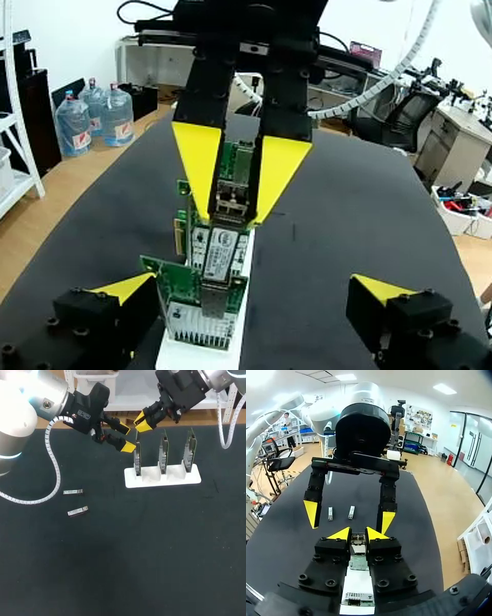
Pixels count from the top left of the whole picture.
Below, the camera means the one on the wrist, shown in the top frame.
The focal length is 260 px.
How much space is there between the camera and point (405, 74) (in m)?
2.059

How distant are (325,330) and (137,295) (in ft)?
0.831

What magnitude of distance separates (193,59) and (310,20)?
3.256 metres

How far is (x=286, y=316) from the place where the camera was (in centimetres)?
27.3

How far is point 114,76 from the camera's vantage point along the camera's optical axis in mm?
2400

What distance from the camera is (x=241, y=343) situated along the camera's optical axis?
24.1 centimetres

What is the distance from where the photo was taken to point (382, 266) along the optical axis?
0.342 metres

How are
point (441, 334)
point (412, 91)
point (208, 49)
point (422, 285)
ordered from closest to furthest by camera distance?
point (441, 334) < point (208, 49) < point (422, 285) < point (412, 91)

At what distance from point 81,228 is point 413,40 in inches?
130.25

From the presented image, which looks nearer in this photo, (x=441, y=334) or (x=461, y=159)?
(x=441, y=334)

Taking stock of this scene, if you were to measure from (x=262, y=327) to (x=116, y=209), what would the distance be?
27.1cm

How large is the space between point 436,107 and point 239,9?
7.284 feet

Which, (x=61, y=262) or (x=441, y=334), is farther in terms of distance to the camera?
(x=61, y=262)

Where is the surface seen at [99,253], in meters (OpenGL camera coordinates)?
(-0.195, -0.090, -0.302)

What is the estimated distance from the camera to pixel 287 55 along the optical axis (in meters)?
0.142

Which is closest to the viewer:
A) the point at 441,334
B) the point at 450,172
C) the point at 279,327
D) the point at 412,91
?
the point at 441,334

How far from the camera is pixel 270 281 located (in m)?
0.310

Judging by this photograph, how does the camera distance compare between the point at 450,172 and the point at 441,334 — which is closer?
the point at 441,334

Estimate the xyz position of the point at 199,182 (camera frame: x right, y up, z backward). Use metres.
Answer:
(-0.023, 0.001, -0.126)

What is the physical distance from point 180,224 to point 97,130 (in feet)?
6.761

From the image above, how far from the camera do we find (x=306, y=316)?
274mm

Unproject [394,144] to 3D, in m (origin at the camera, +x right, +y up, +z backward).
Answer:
(1.042, 0.282, -1.614)

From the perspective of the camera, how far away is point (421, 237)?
1.313ft
